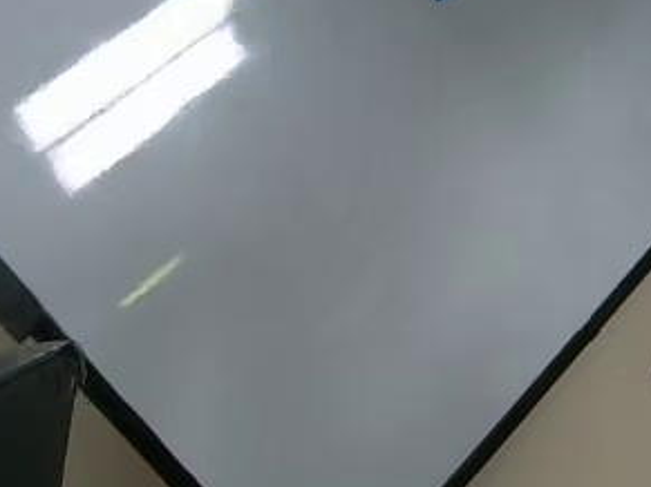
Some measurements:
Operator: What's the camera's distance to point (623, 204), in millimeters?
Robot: 192
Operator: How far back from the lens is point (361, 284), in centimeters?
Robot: 16.3
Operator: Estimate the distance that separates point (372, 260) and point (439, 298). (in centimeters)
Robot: 1.6
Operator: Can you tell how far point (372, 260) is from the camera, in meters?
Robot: 0.165
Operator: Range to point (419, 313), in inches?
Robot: 6.6
